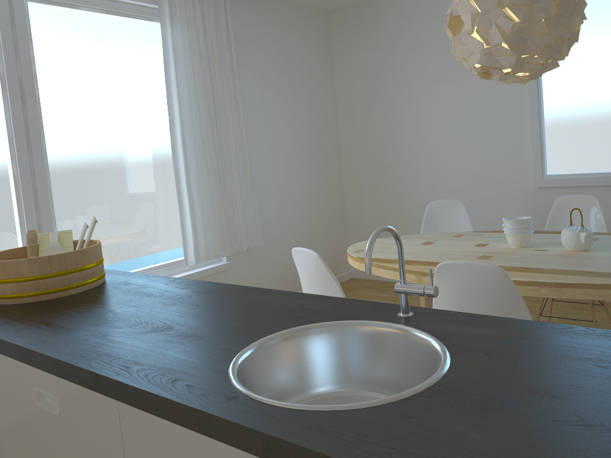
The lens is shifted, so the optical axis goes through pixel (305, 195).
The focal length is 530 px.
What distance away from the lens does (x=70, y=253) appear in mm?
1696

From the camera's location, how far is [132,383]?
0.95 metres

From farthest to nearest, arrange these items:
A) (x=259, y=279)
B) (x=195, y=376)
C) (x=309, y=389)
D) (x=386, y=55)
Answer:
1. (x=386, y=55)
2. (x=259, y=279)
3. (x=309, y=389)
4. (x=195, y=376)

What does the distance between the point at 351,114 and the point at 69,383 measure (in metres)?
4.48

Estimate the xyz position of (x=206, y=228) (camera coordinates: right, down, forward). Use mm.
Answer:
(-730, 238, 3880)

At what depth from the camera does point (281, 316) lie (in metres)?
1.26

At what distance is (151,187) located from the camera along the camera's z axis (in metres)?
3.76

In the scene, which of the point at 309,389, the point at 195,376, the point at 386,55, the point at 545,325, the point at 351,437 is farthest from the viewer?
the point at 386,55

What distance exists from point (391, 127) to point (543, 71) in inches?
97.7

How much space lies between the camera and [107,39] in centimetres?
351

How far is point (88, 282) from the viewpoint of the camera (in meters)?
1.75

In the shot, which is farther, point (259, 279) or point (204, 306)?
point (259, 279)

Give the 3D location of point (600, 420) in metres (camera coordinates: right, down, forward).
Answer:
(0.39, 0.29, 0.69)

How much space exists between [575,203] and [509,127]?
1054 mm

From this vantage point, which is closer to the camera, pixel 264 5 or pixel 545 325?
pixel 545 325

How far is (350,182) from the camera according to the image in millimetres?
5397

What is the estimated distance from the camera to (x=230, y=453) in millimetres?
787

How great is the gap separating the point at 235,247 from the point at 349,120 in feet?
6.36

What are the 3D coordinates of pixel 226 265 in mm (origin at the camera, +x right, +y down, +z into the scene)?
(-615, 540, 4107)

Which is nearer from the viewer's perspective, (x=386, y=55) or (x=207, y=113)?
(x=207, y=113)

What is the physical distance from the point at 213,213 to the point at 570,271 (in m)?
2.48

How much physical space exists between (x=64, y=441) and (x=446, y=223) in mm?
3195

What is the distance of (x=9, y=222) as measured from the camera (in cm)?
302
